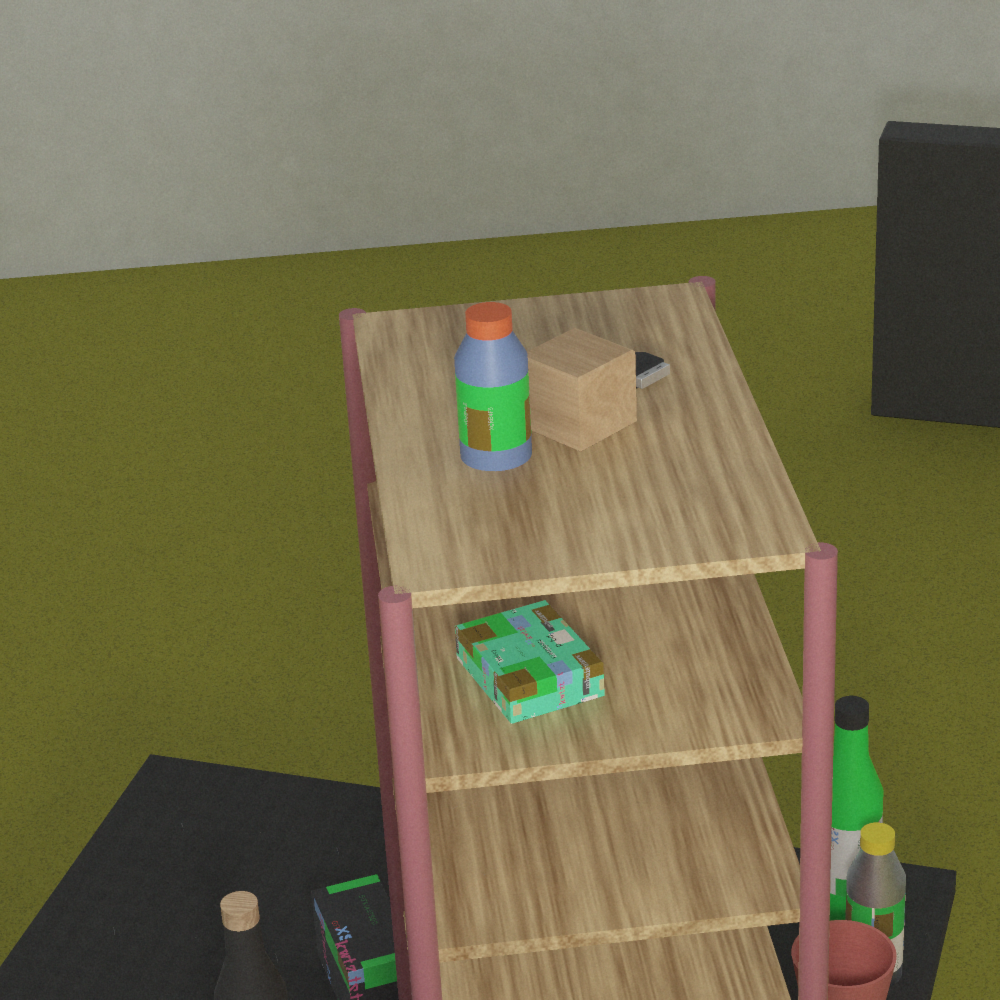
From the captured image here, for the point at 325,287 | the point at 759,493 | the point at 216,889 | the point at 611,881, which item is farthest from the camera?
the point at 325,287

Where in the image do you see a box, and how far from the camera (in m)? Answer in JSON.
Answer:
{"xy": [529, 661], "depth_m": 1.669}

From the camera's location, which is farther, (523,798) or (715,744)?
(523,798)

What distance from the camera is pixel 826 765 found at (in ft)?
5.341

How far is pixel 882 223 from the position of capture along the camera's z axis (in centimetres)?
434.0

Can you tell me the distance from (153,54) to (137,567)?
1.295m

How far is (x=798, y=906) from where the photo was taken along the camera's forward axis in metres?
1.698

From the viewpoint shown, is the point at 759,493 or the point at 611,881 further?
the point at 611,881

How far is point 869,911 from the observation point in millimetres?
2218

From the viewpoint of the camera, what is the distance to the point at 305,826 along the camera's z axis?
8.232ft

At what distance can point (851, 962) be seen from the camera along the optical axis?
2.232m

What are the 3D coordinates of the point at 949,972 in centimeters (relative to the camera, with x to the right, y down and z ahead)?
(57.3, 60.2, 323.0)

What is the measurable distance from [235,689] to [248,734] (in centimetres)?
12.5

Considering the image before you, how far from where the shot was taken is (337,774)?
12.023 ft

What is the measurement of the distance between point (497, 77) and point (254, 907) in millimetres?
3303

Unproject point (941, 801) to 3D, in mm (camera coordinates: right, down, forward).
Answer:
(617, 421, 3541)

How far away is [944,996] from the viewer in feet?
10.470

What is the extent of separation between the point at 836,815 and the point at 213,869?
0.613 meters
